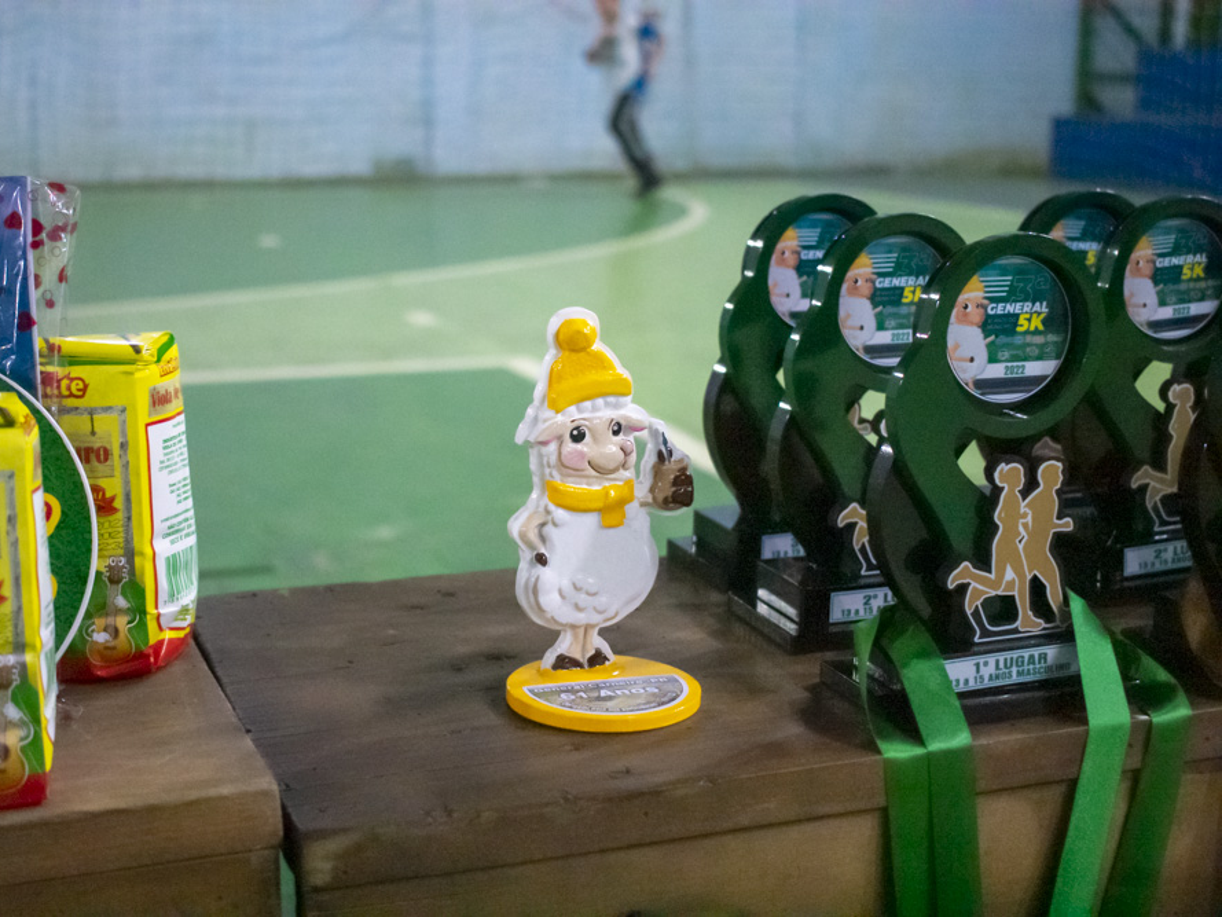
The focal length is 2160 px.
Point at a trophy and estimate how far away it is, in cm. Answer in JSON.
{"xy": [987, 468], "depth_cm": 116.3}
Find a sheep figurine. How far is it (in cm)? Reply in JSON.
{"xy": [590, 495], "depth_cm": 113.8}
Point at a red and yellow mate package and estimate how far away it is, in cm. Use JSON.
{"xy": [129, 498], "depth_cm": 115.3}
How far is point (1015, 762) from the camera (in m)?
1.137
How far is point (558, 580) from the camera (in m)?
1.144
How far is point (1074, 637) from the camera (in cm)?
118.2
